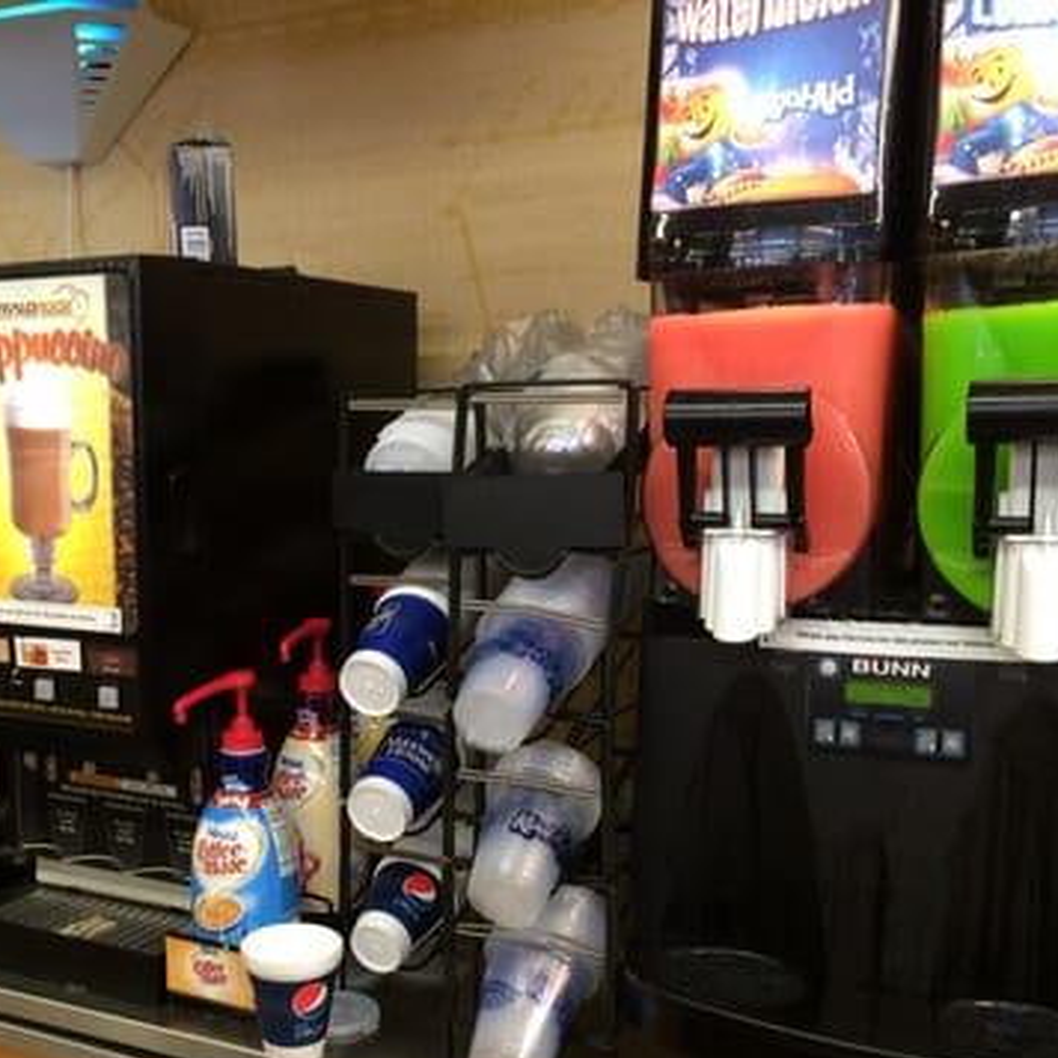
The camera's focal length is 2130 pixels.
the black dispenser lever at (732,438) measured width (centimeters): 13.0
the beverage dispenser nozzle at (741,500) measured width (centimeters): 9.8
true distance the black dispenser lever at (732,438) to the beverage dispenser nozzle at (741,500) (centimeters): 5.2
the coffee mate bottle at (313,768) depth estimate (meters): 2.069
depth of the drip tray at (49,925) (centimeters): 214.3
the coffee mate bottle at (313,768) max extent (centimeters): 27.2
